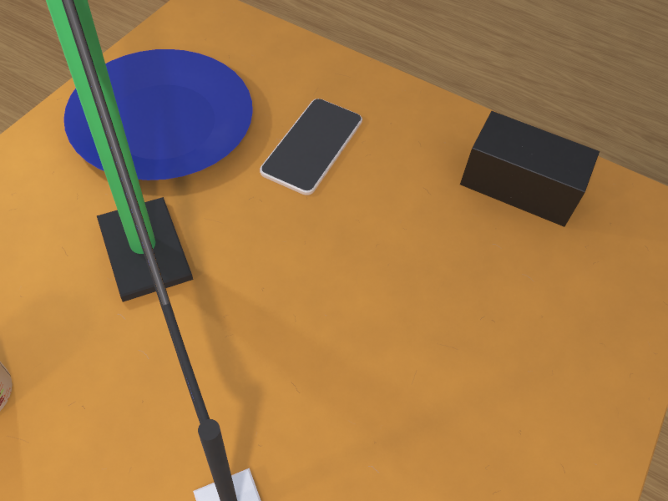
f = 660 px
For this image, determine the depth of the box located at (529, 168).
a) 179.5 centimetres
b) 79.6 centimetres
c) 119.6 centimetres
b)
Depth check: which is nearer the camera, the phone located at (311, 146) or the spot at (263, 480)?
a) the phone located at (311, 146)
b) the spot at (263, 480)
b)
i need the depth for the plate located at (169, 112)
a) 33.6 centimetres
b) 90.5 centimetres
c) 55.1 centimetres
b)
How far is the spot at (525, 211) from me, looking through this camera?
a) 37.5 centimetres
b) 85.0 centimetres
c) 56.5 centimetres
d) 127.8 centimetres
b)
What's the spatial distance between the plate located at (169, 112) and the spot at (230, 78)?
a) 9.7 centimetres
b) 14.5 centimetres
a)
The spot at (200, 42) from the box located at (529, 168), distance?
a) 52.7 centimetres
b) 13.1 centimetres
c) 6.6 centimetres
d) 26.3 centimetres
a)
Of the spot at (230, 78) and the spot at (129, 19), which one is farther from the camera?
a) the spot at (230, 78)
b) the spot at (129, 19)
b)
